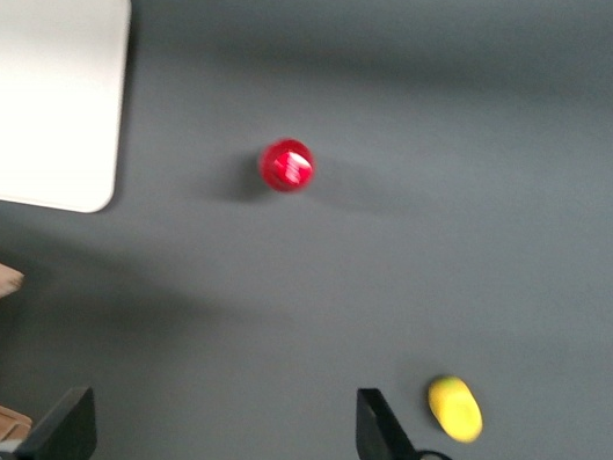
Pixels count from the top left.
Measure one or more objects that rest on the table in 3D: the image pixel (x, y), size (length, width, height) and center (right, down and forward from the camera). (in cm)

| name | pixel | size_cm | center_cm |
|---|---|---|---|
| yellow oval object | [452, 403] | [7.8, 5.3, 4.2] | [18.6, 22.7, 59.5] |

